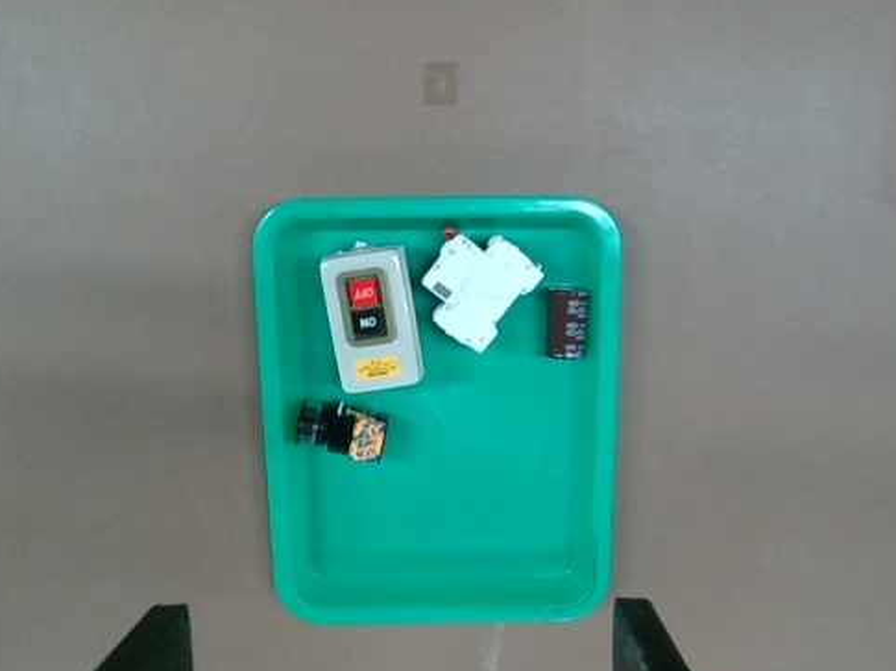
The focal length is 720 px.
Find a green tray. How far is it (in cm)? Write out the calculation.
Pixel: (479, 522)
Opposite edges: (436, 198), (436, 620)
Size in the image = 620 - 198 = 422 px
Physical size ≈ 32.9 cm
Depth = focal length * physical size / size in the image = 720 * 32.9 / 422 = 56.1 cm
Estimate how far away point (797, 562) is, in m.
0.591
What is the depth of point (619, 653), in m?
0.143
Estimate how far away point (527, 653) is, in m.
0.607
